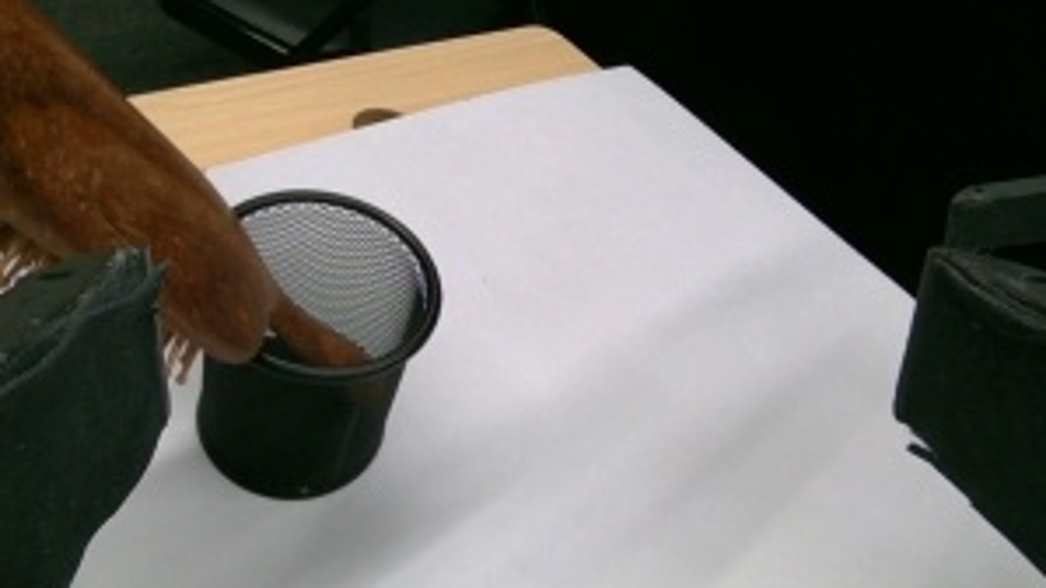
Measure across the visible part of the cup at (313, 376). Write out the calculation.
True size ≈ 12.7 cm
Endpoints: (288, 500), (349, 201)
Size in pixels = sqrt((349 - 288)^2 + (500 - 201)^2) = 305 px
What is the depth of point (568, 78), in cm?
61.8
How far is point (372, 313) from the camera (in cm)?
33.7
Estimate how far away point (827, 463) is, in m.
0.424
